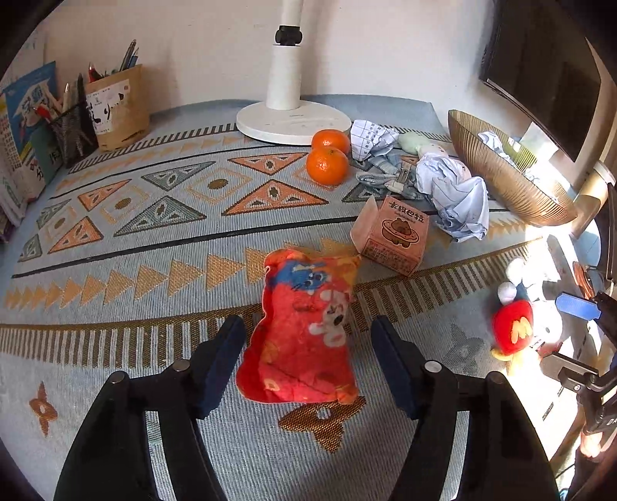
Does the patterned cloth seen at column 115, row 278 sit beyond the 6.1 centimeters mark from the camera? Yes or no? yes
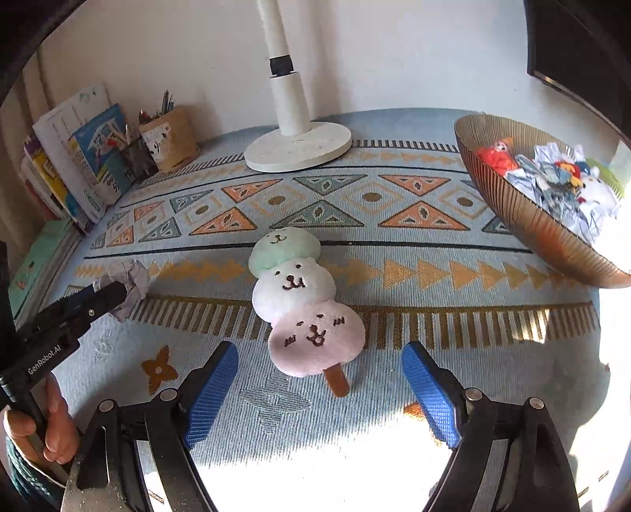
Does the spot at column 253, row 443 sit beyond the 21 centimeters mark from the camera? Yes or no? no
